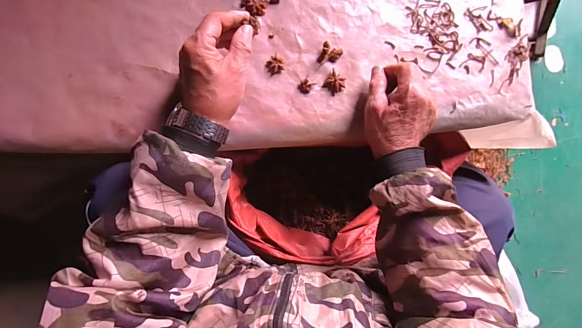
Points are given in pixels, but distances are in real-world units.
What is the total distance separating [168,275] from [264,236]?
19.5 centimetres

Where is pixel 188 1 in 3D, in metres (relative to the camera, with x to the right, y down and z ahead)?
(-0.134, -0.211, 0.400)

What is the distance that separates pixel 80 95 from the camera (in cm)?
37.7

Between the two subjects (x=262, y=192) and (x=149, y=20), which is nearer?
(x=149, y=20)

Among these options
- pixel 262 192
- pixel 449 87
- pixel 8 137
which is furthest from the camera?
pixel 262 192

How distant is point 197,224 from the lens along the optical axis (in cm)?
33.3

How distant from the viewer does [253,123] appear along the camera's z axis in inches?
15.95

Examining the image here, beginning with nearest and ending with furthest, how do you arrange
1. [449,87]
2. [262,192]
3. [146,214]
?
[146,214], [449,87], [262,192]

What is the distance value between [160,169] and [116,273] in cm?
11.4

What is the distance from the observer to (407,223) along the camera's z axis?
362 mm

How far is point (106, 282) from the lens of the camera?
300mm

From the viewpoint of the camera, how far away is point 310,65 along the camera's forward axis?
1.388 feet

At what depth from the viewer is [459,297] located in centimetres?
32.1

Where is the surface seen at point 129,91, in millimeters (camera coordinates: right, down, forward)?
(-203, -91, 385)

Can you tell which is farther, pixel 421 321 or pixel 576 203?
pixel 576 203

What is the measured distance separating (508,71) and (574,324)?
1131mm

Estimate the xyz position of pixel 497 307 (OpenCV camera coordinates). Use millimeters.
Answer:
(210, 146, 314)

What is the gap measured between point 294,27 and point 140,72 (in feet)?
0.69

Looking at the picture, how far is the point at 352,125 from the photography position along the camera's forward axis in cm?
42.8

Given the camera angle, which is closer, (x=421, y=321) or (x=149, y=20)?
(x=421, y=321)

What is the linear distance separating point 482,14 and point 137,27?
486 mm

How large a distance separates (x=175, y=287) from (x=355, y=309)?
20.2 cm

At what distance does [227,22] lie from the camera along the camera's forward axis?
13.26 inches
